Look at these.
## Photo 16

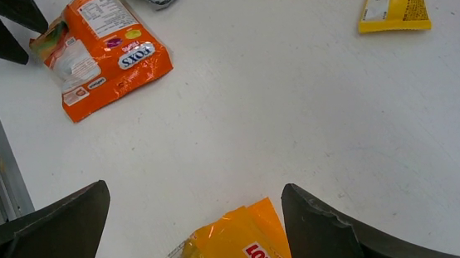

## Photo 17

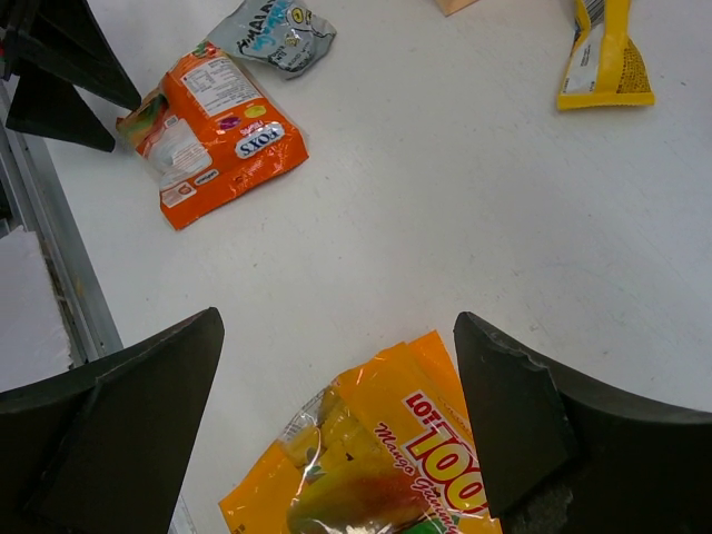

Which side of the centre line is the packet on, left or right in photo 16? left
